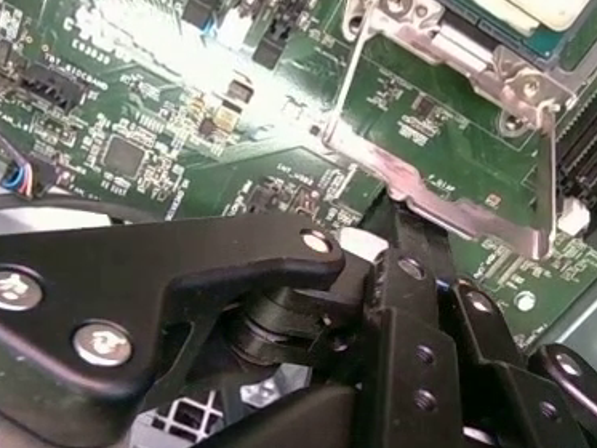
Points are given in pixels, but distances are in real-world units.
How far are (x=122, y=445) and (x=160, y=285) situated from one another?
0.021 metres

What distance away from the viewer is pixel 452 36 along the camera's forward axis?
179 mm

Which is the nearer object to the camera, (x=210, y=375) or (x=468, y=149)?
(x=210, y=375)

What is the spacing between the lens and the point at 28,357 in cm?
6.5

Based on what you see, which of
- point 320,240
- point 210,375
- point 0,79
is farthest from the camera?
point 0,79

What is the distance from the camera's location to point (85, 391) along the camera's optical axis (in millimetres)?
65

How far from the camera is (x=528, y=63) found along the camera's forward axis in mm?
181

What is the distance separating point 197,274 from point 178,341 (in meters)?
0.013

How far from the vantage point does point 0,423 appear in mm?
68

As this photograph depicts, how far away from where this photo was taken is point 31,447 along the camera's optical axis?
2.64 inches

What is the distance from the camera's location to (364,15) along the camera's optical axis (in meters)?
0.179

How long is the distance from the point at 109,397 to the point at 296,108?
143 mm

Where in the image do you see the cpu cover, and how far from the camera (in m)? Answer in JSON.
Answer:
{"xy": [479, 42], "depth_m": 0.179}

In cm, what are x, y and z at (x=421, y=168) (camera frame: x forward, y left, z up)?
(20.4, -4.0, 1.8)

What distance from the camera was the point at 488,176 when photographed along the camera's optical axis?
20.3 cm

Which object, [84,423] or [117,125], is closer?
[84,423]

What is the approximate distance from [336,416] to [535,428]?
28 millimetres

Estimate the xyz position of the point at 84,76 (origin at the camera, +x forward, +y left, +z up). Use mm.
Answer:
(200, 64, 44)
